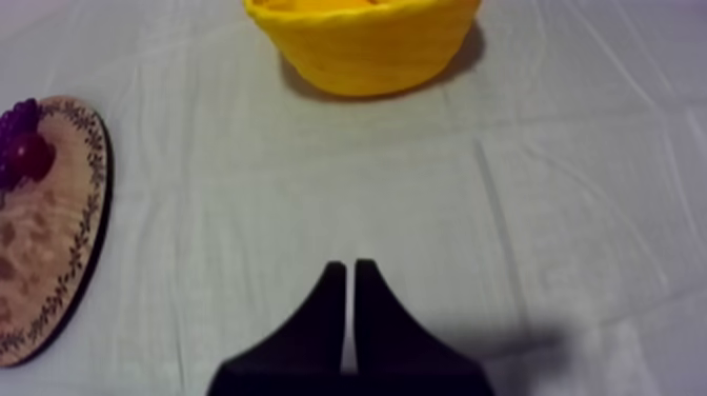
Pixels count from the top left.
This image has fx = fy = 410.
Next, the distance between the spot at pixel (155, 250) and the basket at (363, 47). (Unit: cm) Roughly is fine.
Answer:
21
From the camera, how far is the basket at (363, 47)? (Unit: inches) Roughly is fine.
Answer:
10
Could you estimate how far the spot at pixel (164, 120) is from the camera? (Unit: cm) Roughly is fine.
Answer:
33
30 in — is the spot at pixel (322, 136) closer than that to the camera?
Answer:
Yes.
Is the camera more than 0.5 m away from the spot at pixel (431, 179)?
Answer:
No.
